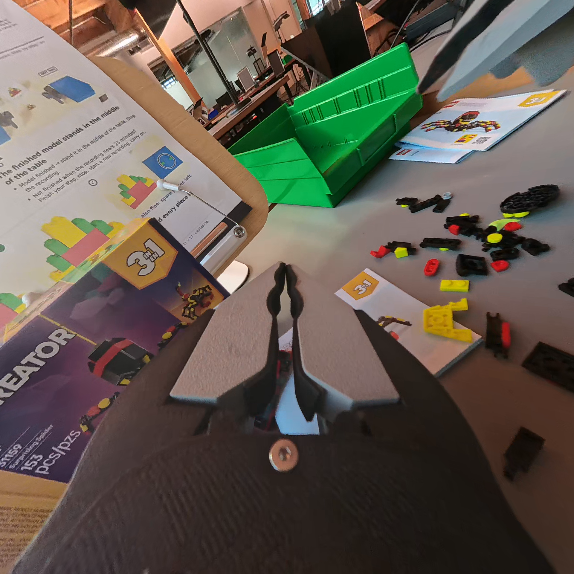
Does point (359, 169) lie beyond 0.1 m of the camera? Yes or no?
yes

